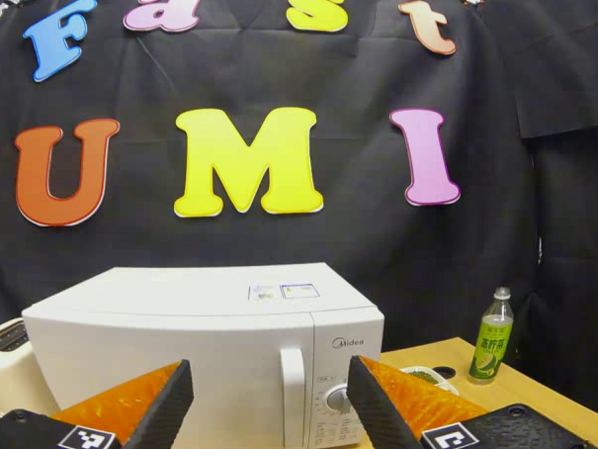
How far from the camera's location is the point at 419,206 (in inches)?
31.21

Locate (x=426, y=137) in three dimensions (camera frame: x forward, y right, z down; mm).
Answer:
(801, 358, -272)

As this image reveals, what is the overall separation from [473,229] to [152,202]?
0.86 m

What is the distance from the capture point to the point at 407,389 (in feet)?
0.35

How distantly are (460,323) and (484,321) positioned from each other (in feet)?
1.37

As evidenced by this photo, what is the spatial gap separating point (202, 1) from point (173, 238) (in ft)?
2.72

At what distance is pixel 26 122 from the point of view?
0.58 meters

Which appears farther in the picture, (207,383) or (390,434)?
(207,383)

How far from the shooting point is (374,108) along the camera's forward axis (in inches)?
31.66

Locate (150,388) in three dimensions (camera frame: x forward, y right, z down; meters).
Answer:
(0.106, -0.061, 0.078)

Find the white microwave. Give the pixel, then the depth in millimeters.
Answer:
(200, 355), 274 millimeters

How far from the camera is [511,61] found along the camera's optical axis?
77.8 centimetres

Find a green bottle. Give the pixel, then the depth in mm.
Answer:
[493,348], 438 mm

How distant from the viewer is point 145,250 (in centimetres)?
68.8

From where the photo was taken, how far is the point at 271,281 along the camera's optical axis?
43.9 cm

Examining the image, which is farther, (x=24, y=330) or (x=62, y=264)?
(x=62, y=264)

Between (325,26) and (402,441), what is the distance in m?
1.05

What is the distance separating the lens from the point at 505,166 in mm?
819

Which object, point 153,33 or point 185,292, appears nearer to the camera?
point 185,292
